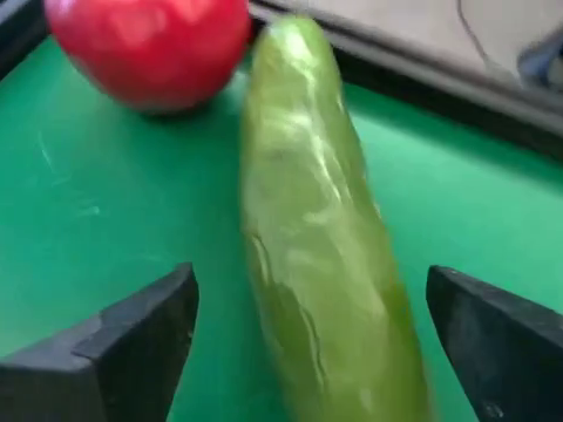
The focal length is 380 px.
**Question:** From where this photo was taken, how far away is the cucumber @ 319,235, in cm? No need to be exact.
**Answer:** 11

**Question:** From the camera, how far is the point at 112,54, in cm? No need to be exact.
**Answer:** 13

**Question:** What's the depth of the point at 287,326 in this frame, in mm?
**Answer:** 99

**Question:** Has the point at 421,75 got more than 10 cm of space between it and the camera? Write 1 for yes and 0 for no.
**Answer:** 1

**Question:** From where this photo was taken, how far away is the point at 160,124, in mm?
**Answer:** 168

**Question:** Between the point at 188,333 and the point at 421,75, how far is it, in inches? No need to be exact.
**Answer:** 6

